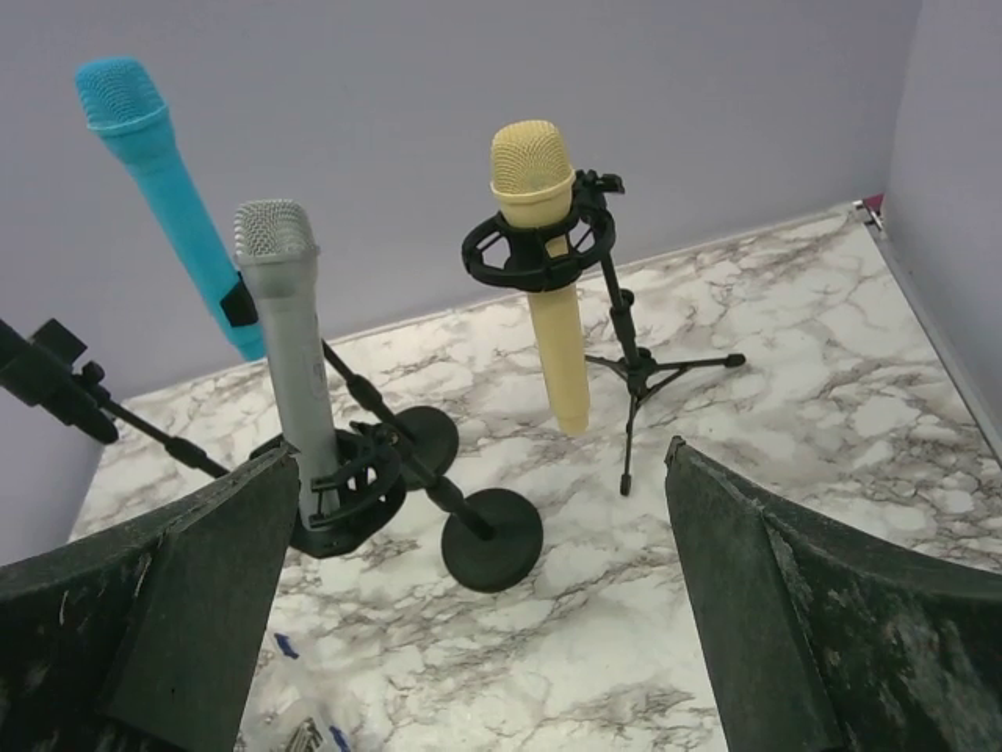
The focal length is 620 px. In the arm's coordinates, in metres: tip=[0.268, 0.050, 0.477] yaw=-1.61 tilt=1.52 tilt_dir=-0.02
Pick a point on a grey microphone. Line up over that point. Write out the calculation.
Grey microphone: pixel (276, 254)
Where the gripper would land: (680, 724)
Gap right in the image ≈ -0.153 m
Gap up in the image ≈ 0.195 m
Image right, in the arm's axes = (cos(yaw), sin(yaw)) = (cos(-1.61), sin(-1.61)) = (-0.039, -0.999)
Image up, in the arm's axes = (-sin(yaw), cos(yaw)) = (0.999, -0.039)
Move = gap right × image right + gap up × image up = -0.153 × (-0.039, -0.999) + 0.195 × (0.999, -0.039) = (0.201, 0.145) m
New position = tip + move = (0.268, 0.050) + (0.201, 0.145) = (0.469, 0.195) m
Length of the move = √(0.201² + 0.145²) = 0.248 m
Lined up to begin with (within 0.02 m)? 0.248 ≥ 0.02, so no
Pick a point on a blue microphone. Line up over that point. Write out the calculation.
Blue microphone: pixel (127, 110)
Where the gripper would land: (680, 724)
Gap right in the image ≈ -0.238 m
Gap up in the image ≈ 0.288 m
Image right, in the arm's axes = (cos(yaw), sin(yaw)) = (cos(-1.61), sin(-1.61)) = (-0.039, -0.999)
Image up, in the arm's axes = (-sin(yaw), cos(yaw)) = (0.999, -0.039)
Move = gap right × image right + gap up × image up = -0.238 × (-0.039, -0.999) + 0.288 × (0.999, -0.039) = (0.297, 0.227) m
New position = tip + move = (0.268, 0.050) + (0.297, 0.227) = (0.565, 0.277) m
Length of the move = √(0.297² + 0.227²) = 0.374 m
Lined up to begin with (within 0.02 m)? 0.374 ≥ 0.02, so no
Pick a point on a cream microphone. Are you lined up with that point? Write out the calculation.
Cream microphone: pixel (529, 165)
Where the gripper would land: (680, 724)
Gap right in the image ≈ -0.004 m
Gap up in the image ≈ 0.228 m
Image right, in the arm's axes = (cos(yaw), sin(yaw)) = (cos(-1.61), sin(-1.61)) = (-0.039, -0.999)
Image up, in the arm's axes = (-sin(yaw), cos(yaw)) = (0.999, -0.039)
Move = gap right × image right + gap up × image up = -0.004 × (-0.039, -0.999) + 0.228 × (0.999, -0.039) = (0.228, -0.005) m
New position = tip + move = (0.268, 0.050) + (0.228, -0.005) = (0.496, 0.045) m
Length of the move = √(0.228² + (-0.005)²) = 0.228 m
Lined up (within 0.02 m)? 0.228 ≥ 0.02, so no
